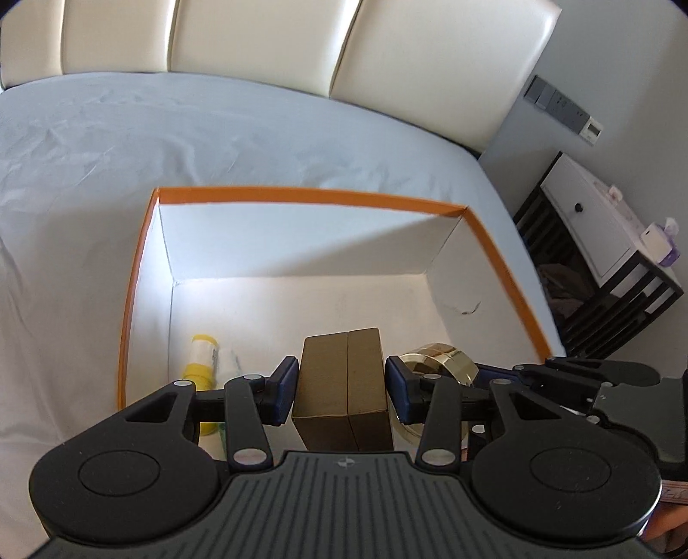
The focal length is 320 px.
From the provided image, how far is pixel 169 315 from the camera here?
0.269 m

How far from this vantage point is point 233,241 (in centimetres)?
27.7

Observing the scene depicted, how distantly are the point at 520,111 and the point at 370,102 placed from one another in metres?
0.482

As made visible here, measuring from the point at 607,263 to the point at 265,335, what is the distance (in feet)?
2.672

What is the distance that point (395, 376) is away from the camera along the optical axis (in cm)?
12.4

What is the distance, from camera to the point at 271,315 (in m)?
0.306

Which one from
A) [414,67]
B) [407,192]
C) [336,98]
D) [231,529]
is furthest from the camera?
[336,98]

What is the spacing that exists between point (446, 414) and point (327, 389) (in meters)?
0.062

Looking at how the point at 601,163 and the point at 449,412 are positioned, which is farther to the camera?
the point at 601,163

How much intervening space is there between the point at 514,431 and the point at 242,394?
7.6 centimetres

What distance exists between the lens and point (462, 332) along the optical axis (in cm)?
32.9

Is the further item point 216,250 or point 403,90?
point 403,90

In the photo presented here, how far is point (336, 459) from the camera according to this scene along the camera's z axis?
61 millimetres

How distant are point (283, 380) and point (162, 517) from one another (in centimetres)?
7.8

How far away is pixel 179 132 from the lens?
0.477 m

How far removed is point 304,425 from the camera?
0.119 meters

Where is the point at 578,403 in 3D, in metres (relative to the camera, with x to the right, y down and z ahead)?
(0.138, 0.069, 0.143)

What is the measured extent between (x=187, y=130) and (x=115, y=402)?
1.582ft

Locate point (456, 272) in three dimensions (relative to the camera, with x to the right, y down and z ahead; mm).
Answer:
(122, -15, 339)

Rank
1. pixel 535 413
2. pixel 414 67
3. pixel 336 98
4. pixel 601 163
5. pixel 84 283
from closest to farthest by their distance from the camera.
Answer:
pixel 535 413 → pixel 84 283 → pixel 414 67 → pixel 336 98 → pixel 601 163

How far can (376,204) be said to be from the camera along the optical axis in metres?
0.285

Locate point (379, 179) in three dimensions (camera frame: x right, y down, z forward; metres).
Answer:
(0.060, -0.186, 0.533)

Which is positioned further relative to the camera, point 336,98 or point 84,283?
point 336,98
